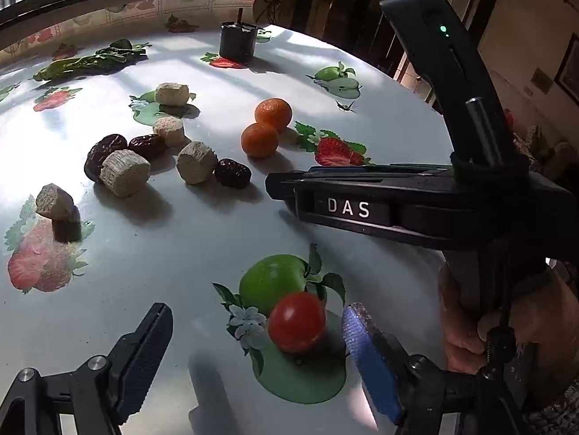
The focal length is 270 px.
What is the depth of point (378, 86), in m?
0.332
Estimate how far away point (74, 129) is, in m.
0.218
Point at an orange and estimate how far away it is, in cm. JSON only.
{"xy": [275, 112], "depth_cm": 23.1}
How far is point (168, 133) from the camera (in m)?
0.208
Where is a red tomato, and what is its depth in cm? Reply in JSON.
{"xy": [297, 319], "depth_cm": 12.2}
